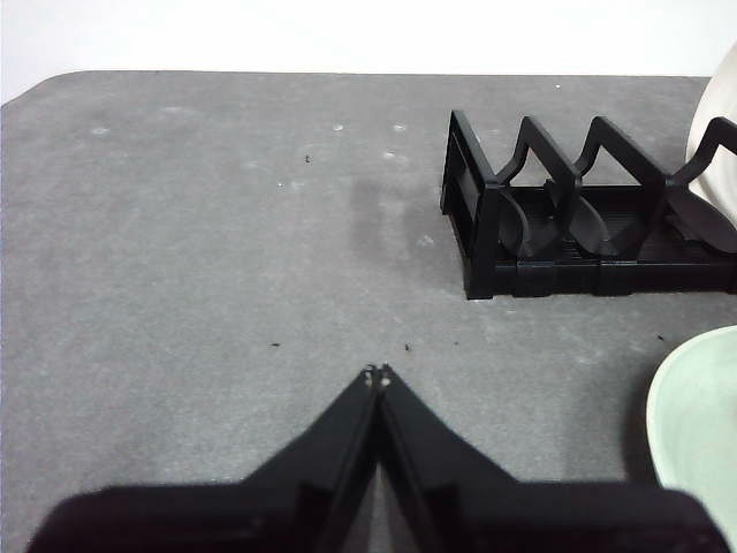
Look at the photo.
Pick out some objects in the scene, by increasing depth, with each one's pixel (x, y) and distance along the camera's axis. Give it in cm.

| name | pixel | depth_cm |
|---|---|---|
| white plate | [691, 414] | 24.7 |
| black dish rack | [564, 234] | 32.0 |

